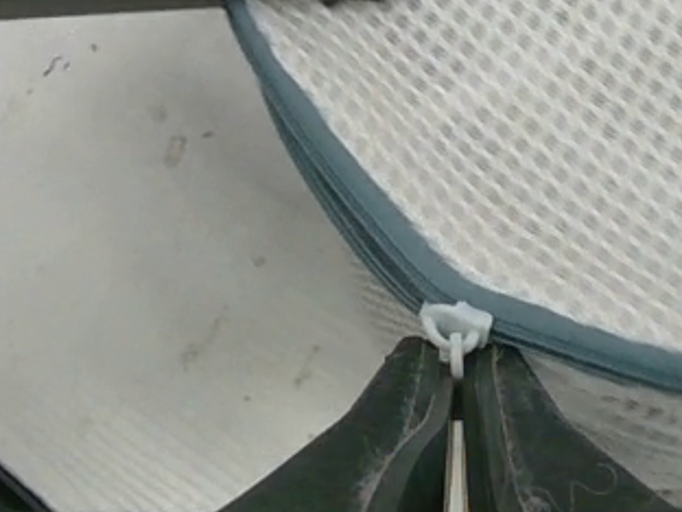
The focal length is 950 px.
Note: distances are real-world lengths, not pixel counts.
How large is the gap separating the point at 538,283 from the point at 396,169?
2.9cm

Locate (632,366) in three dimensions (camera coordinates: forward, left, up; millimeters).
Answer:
(133, -42, -16)

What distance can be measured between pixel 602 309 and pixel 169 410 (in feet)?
0.61

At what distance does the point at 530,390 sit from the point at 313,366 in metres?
0.18

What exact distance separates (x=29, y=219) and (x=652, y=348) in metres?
0.25

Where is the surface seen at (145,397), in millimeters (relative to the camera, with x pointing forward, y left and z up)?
(299, 58, -43)

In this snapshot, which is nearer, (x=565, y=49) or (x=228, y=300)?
(x=565, y=49)

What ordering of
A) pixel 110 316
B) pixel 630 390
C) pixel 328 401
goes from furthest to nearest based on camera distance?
pixel 110 316 → pixel 328 401 → pixel 630 390

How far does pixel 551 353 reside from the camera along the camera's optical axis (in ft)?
0.44

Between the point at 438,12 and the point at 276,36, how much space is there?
27mm

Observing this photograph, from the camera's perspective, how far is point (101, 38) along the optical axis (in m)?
0.35

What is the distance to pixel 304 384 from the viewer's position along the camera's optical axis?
28.7cm

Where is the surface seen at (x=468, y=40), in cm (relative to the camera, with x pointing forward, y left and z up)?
(15.6, -2.1, 3.6)

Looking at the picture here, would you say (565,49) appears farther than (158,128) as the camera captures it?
No

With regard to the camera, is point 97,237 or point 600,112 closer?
point 600,112

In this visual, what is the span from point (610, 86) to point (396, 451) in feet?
0.26

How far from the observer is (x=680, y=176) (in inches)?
5.57

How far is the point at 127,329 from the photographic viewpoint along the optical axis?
30.8 cm

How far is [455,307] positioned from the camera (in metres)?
0.14

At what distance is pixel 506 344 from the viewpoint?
135 millimetres

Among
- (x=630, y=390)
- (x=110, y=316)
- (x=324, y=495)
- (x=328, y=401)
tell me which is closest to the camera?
(x=324, y=495)

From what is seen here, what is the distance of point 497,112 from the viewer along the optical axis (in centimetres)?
15.0

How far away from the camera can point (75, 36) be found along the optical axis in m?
0.36
